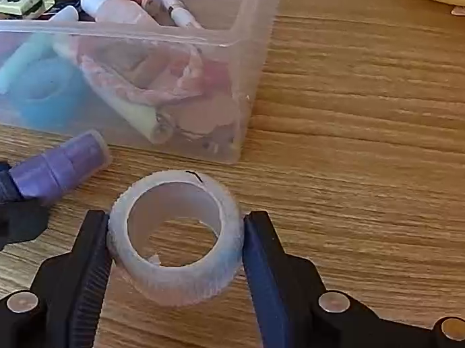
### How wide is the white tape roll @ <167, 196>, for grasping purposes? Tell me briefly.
About 1.4 in.

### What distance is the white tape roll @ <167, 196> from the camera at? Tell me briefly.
Looks like 4.9 in.

